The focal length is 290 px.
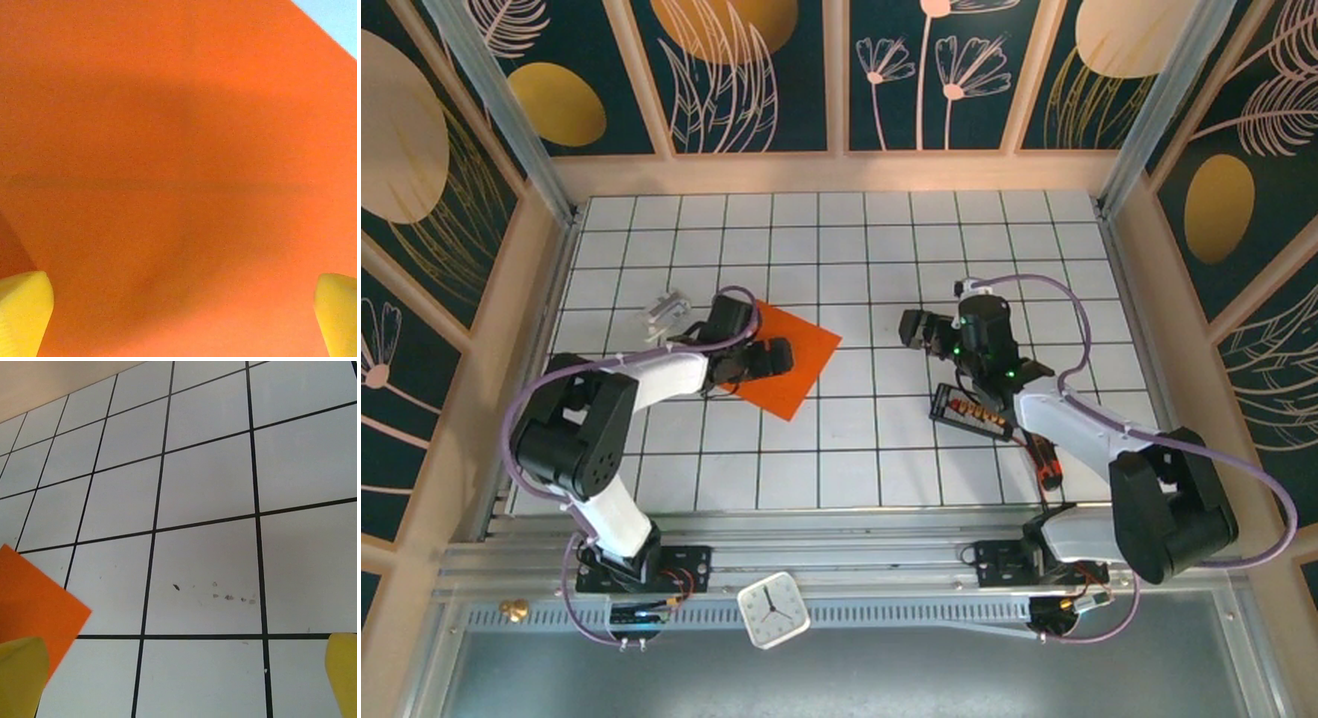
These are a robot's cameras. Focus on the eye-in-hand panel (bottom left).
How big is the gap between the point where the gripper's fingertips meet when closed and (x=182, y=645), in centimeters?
14.2

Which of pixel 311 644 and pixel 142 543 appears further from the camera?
pixel 142 543

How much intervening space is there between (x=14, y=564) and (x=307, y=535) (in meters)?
0.33

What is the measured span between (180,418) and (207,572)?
0.20 meters

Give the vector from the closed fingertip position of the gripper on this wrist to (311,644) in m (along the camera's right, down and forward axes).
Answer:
(0.085, 0.034, 0.099)

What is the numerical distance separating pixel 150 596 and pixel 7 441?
17.27 inches

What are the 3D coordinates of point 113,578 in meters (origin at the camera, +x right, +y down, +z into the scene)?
(-0.062, 0.038, 0.283)

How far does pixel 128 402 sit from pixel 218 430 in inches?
6.56

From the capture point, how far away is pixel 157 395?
387 millimetres

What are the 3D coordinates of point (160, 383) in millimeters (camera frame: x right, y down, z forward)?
(-25, -211, 397)

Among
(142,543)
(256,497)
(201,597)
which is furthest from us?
(142,543)

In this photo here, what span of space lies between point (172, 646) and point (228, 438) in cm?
20.8

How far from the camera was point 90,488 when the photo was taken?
362 millimetres

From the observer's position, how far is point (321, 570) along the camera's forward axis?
0.688 feet

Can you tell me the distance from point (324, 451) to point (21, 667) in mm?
263

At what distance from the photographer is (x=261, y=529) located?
0.24 m

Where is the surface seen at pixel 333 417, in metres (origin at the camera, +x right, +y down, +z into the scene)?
(0.139, -0.109, 0.261)

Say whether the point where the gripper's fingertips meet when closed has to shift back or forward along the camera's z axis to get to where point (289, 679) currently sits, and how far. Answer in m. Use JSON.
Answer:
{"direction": "forward", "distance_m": 0.095}

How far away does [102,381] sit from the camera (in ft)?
1.54

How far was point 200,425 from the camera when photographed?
1.075ft

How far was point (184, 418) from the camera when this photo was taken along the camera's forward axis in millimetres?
344

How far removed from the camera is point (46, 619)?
29.5 cm

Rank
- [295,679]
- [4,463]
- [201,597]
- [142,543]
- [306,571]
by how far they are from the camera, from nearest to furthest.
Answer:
[295,679]
[306,571]
[201,597]
[142,543]
[4,463]

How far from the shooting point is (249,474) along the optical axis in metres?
0.27

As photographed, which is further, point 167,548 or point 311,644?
point 167,548

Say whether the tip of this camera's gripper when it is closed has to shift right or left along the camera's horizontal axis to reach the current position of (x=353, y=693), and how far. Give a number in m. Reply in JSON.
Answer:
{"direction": "right", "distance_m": 0.046}

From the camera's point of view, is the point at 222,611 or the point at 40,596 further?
the point at 40,596
